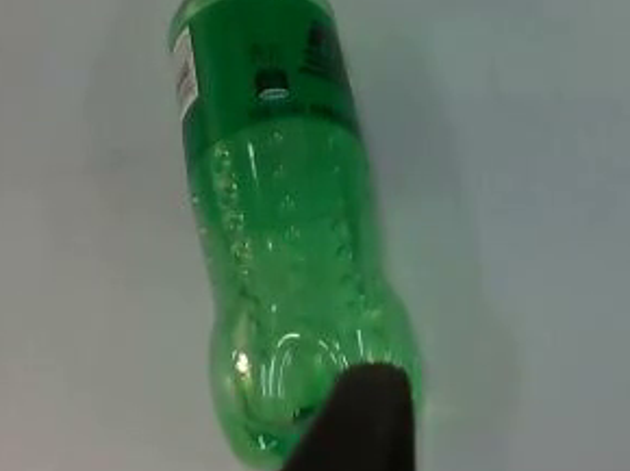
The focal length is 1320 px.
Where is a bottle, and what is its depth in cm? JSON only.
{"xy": [307, 307], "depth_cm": 36.9}
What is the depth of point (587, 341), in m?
0.436
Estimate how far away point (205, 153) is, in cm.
41.7
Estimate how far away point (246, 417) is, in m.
0.359
